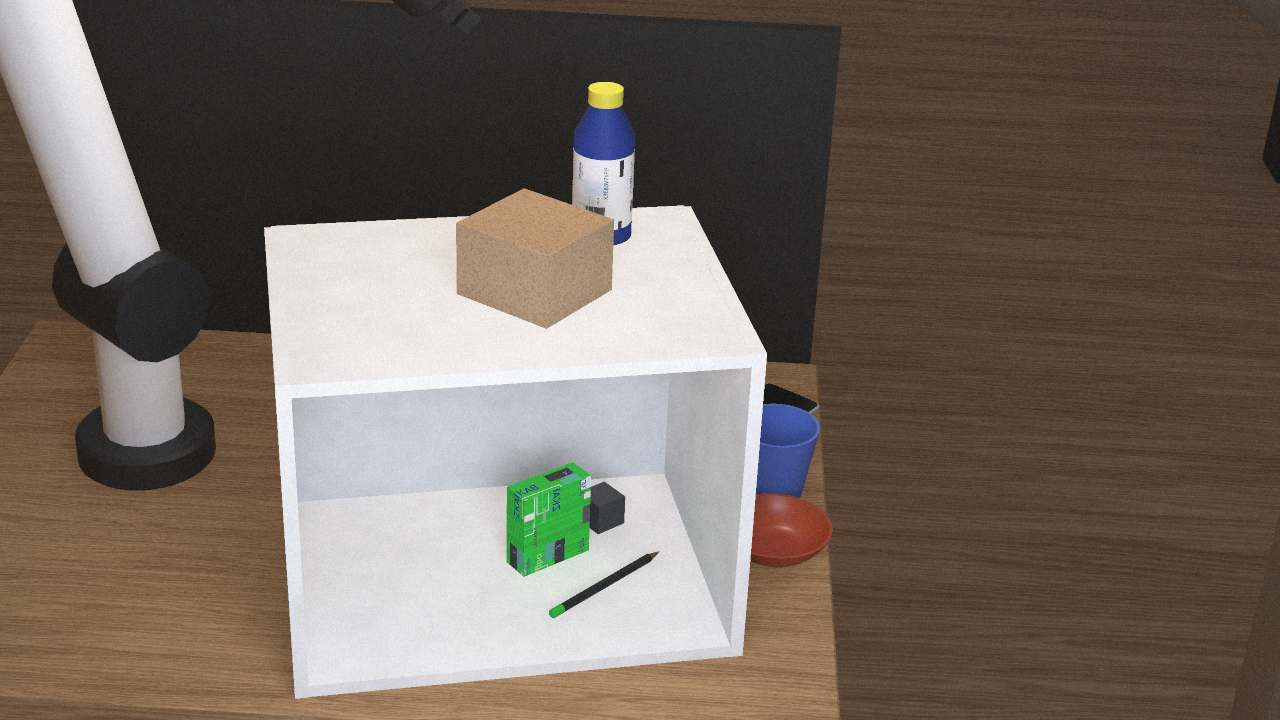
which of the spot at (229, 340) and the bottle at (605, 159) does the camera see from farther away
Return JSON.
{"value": "spot at (229, 340)"}

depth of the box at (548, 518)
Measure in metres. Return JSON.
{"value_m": 1.74}

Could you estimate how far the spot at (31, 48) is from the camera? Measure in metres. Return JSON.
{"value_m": 1.62}

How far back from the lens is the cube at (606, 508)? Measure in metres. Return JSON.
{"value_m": 1.80}

